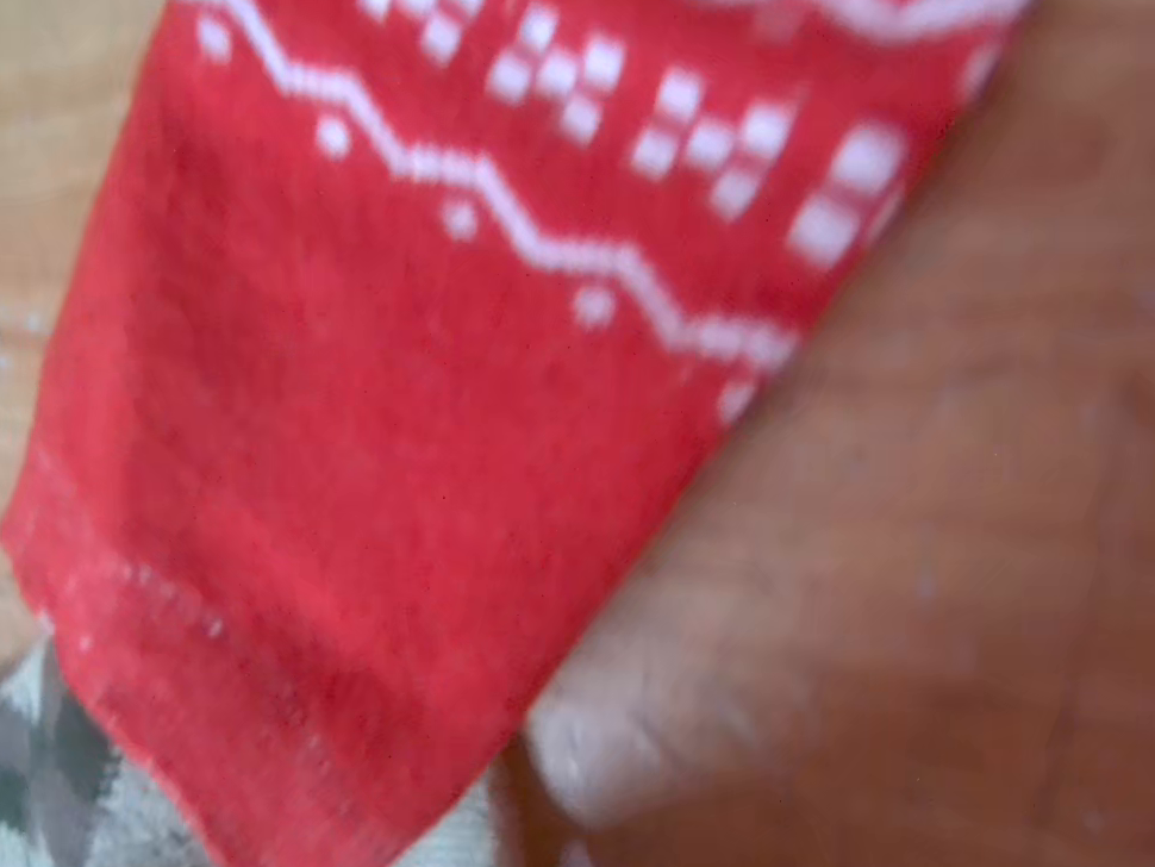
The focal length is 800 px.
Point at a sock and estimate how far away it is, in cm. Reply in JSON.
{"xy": [547, 99], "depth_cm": 7.4}
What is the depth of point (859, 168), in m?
0.066
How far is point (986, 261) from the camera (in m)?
0.069
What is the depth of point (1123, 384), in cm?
6.6
